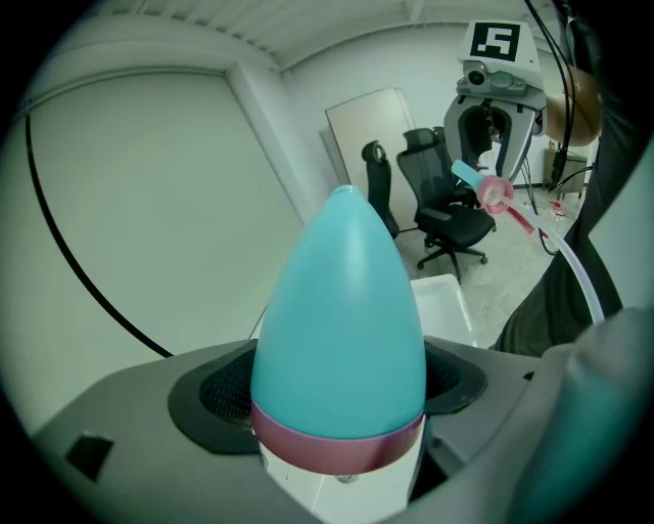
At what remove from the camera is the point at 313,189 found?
77.83 inches

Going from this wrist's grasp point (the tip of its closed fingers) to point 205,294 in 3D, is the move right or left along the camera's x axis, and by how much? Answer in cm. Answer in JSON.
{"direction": "left", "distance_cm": 82.6}

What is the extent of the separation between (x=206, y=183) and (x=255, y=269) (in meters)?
0.783

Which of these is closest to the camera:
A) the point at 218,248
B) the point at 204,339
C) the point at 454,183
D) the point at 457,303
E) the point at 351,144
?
the point at 457,303

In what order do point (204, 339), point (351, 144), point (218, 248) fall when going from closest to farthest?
point (204, 339) < point (218, 248) < point (351, 144)

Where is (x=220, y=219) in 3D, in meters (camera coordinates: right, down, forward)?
(-0.825, -0.323, 0.978)

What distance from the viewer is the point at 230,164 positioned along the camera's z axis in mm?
1052

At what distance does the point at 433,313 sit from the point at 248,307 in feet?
4.037

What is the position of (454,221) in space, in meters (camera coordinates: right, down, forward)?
(1.001, -0.341, 1.051)

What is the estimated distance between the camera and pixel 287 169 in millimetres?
1559

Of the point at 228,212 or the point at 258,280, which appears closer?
the point at 228,212

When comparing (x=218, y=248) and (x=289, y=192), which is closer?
(x=218, y=248)

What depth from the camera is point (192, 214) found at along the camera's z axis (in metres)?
0.787

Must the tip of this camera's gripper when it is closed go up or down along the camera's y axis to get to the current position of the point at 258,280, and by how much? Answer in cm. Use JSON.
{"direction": "down", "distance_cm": 10.0}

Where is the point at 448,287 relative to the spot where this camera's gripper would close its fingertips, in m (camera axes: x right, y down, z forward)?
(0.315, 0.013, 0.259)

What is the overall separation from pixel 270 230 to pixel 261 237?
15.4 cm

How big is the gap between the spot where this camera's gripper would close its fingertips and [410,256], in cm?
181.8

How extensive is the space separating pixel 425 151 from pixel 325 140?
166.0 centimetres

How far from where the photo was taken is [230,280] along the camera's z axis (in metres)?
1.016

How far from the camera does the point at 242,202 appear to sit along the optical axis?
1.173 m

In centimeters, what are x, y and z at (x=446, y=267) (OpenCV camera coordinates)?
(115.0, 4.5, 135.3)

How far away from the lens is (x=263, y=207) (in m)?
1.388

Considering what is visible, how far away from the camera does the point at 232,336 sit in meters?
0.945

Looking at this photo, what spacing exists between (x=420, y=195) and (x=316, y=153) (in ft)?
5.976

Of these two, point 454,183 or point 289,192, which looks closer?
point 454,183

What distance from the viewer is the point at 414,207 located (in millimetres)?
1916

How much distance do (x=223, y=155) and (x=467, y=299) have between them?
7.776 feet
